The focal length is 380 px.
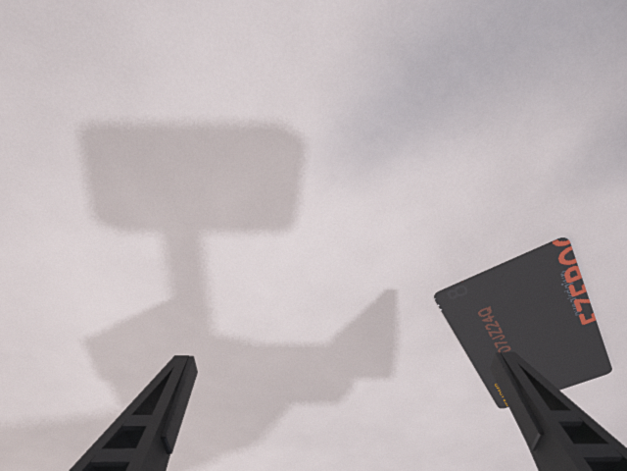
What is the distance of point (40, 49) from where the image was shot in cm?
11.1

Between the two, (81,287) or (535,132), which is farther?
(81,287)

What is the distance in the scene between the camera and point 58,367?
179 mm

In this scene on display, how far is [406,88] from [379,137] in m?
0.017

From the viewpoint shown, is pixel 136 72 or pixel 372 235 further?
pixel 372 235

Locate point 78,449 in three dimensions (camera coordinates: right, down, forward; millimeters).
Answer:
(-133, 121, 213)

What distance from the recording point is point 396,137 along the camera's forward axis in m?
0.123

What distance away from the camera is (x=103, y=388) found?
0.186m

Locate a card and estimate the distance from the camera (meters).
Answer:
(528, 318), 0.159 meters

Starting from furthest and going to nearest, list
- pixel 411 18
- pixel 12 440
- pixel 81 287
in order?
pixel 12 440 → pixel 81 287 → pixel 411 18

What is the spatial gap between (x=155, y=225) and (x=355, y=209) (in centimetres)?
7.4

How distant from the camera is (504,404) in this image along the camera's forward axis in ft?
0.615

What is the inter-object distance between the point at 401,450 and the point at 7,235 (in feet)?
0.705

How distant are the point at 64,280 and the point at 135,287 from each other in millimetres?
29

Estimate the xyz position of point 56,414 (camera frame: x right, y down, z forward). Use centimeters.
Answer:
(-13.5, 9.4, 19.7)

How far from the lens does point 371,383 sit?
182 millimetres

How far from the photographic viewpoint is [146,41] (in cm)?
11.0

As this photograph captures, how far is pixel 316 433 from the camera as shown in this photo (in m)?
0.202
